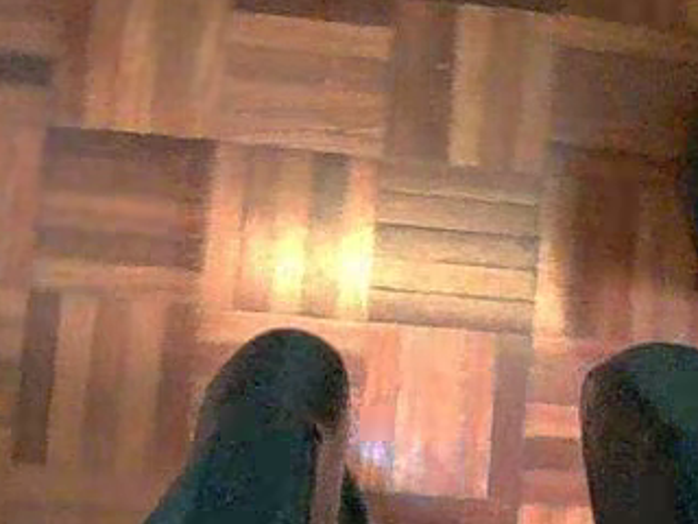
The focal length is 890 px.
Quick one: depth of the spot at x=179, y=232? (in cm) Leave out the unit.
68.5
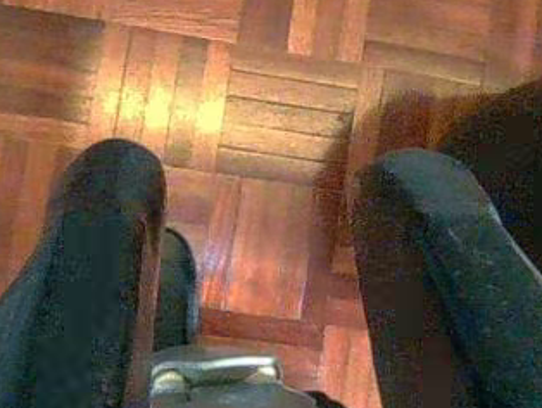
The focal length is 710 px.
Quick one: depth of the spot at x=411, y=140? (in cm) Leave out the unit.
71.3
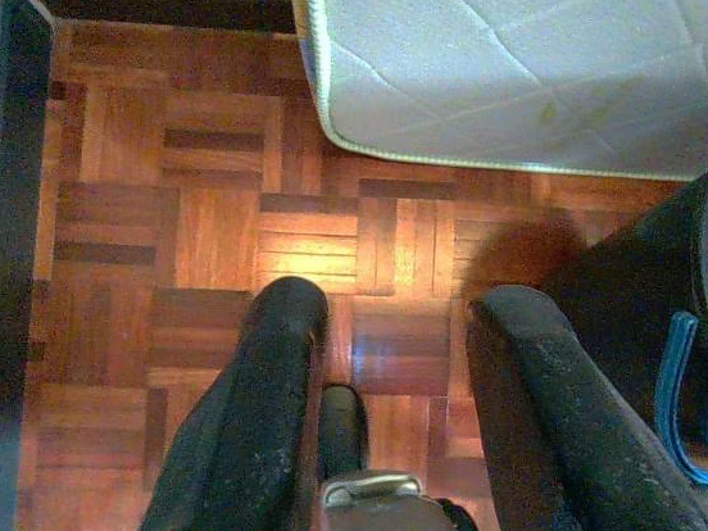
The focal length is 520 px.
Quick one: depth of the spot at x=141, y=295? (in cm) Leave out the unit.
67.0
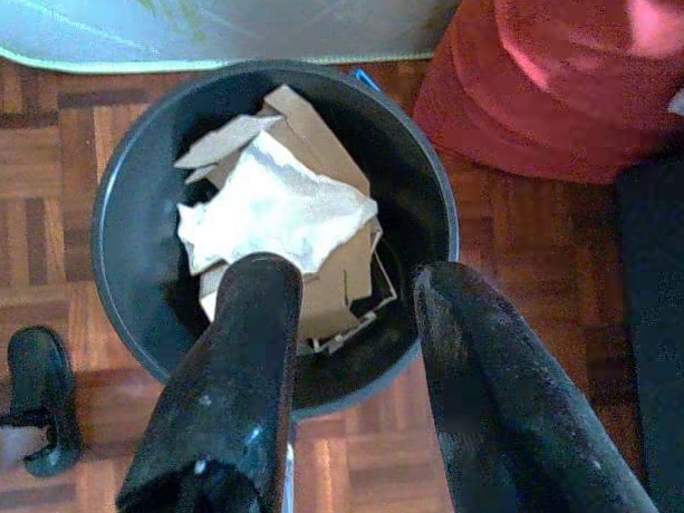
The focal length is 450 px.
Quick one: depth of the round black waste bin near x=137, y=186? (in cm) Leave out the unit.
40.8
